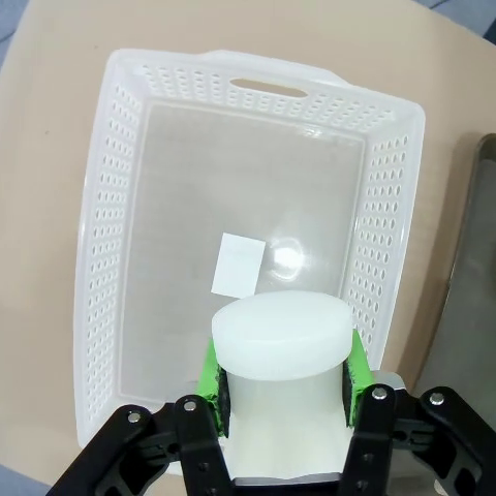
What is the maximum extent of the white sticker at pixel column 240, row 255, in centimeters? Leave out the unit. 4.8
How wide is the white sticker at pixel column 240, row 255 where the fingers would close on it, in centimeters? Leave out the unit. 3.4
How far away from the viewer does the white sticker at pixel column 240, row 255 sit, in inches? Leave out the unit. 11.7
